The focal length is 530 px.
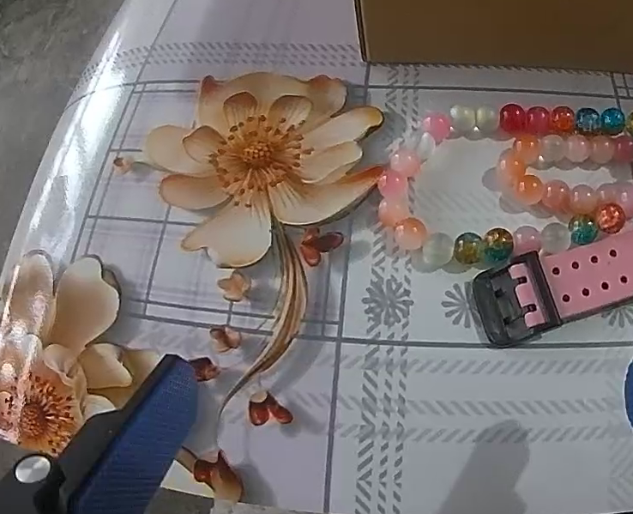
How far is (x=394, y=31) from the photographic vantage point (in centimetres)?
18.2

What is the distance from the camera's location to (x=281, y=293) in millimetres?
169

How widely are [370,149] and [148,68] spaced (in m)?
0.113

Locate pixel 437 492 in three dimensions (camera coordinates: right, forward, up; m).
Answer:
(0.032, 0.137, -0.068)

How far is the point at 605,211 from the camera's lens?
0.147 m

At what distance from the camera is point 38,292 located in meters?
0.183

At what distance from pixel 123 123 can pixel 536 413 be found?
0.630 feet

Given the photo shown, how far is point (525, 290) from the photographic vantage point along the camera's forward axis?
13.8cm

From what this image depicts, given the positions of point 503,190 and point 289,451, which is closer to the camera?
point 289,451

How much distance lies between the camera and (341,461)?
0.477ft

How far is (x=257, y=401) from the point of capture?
0.511 ft

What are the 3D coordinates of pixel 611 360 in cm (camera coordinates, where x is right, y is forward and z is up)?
(8.9, 14.1, -3.4)

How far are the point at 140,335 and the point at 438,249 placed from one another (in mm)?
103

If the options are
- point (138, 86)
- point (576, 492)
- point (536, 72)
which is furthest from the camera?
point (138, 86)

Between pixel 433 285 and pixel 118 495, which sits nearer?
pixel 118 495

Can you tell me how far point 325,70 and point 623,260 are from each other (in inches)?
5.34

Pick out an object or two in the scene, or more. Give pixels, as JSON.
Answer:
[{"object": "beaded bracelets", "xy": [526, 183]}]

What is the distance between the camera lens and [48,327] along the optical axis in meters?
0.176
